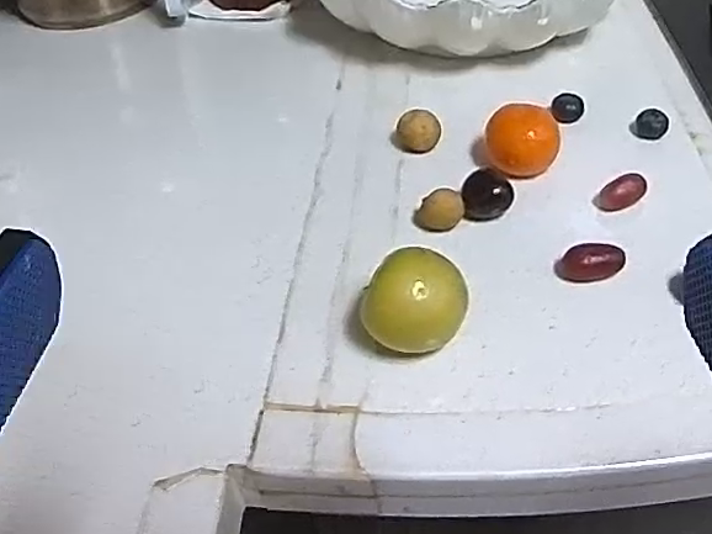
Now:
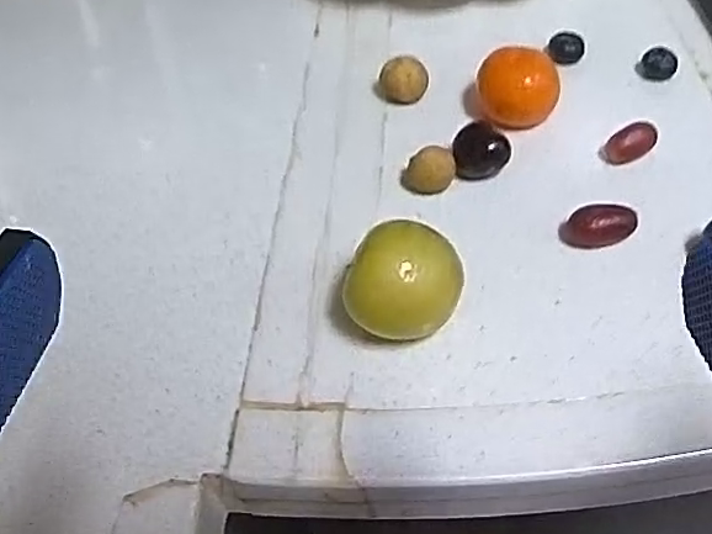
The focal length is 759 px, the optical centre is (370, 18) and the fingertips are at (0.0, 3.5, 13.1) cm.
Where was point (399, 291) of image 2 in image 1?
[412, 307]
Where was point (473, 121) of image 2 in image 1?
[480, 169]
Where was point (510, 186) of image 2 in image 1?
[513, 226]
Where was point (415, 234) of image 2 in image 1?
[428, 259]
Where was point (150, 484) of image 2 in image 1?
[181, 471]
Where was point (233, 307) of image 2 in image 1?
[258, 322]
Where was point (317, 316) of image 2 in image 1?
[335, 332]
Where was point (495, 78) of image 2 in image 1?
[502, 131]
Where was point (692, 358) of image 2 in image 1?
[684, 368]
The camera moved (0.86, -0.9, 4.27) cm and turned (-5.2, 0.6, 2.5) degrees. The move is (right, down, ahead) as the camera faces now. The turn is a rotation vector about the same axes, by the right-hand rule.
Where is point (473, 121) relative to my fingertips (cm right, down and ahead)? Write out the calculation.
Same point in image 1: (480, 169)
Lens distortion: too large to triangulate
Depth ≈ 37.6 cm
Right of the camera = (x − centre x) × depth / focal length = (473 − 370) × 37.6 / 759 = 5.1 cm
Down from the camera = (y − centre y) × depth / focal length = (121 − 18) × 37.6 / 759 = 5.1 cm
Offset = (right, down, depth) − fingertips = (5.1, 5.1, 37.6) − (0.0, 3.5, 13.1) = (5.1, 1.6, 24.5) cm
Between the fingers? no
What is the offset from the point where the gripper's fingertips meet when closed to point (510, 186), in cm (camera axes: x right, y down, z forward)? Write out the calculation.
Same point in image 1: (513, 226)
Lens distortion: too large to triangulate
Depth ≈ 36.3 cm
Right of the camera ≈ 6.9 cm
Down from the camera ≈ 8.3 cm
Offset = (right, down, depth) − fingertips = (6.9, 8.3, 36.3) − (0.0, 3.5, 13.1) = (6.9, 4.8, 23.2) cm
Between the fingers? no
